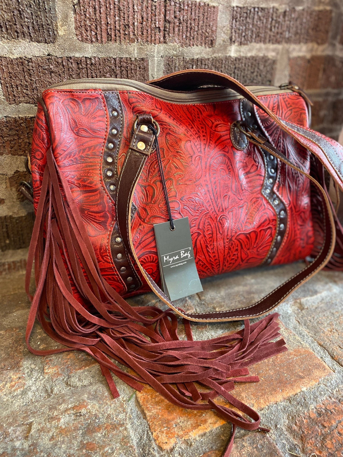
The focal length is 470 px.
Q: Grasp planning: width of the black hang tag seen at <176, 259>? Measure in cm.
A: 4.0 centimeters.
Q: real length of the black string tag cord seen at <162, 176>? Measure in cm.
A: 11.8 centimeters.
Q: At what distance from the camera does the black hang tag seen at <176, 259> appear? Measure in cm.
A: 53.8 centimeters.
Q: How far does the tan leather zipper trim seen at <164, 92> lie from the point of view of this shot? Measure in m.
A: 0.540 meters.
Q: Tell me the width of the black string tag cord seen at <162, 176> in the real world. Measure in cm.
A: 0.2 centimeters.
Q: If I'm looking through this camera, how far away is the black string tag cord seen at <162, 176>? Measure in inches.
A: 20.6 inches.
